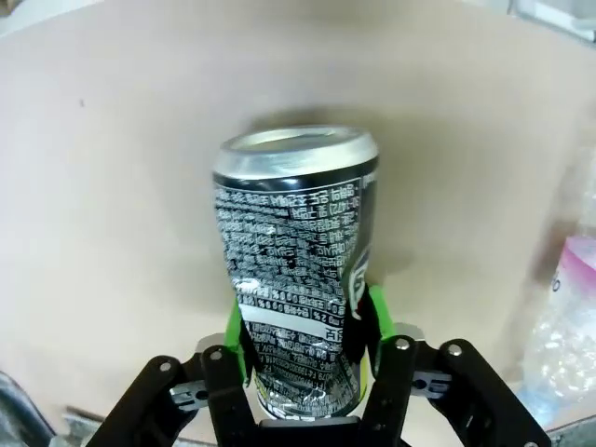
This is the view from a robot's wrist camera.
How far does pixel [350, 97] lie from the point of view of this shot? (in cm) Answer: 11.4 cm from the camera.
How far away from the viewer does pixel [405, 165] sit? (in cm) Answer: I'd say 12.4 cm.
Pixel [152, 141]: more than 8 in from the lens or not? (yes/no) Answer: no
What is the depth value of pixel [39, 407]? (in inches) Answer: Close to 10.3 in.
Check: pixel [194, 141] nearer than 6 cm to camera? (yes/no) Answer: no
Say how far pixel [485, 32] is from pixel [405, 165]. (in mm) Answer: Close to 62 mm.
